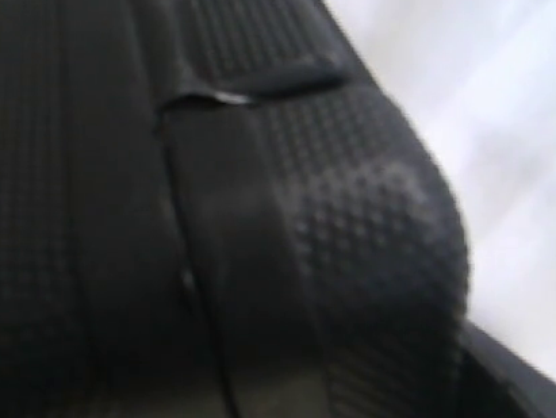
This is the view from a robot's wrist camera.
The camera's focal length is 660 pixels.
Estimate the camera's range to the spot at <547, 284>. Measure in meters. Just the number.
0.444

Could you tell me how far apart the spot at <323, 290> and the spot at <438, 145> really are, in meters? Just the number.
0.409

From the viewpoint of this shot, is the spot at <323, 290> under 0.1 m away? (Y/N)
Y

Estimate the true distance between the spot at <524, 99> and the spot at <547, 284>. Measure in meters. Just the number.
0.120

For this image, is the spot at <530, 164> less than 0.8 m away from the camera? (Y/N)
Y

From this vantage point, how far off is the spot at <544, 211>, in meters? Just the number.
0.434

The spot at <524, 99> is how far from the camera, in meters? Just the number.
0.422

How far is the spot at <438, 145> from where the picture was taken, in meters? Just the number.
0.457

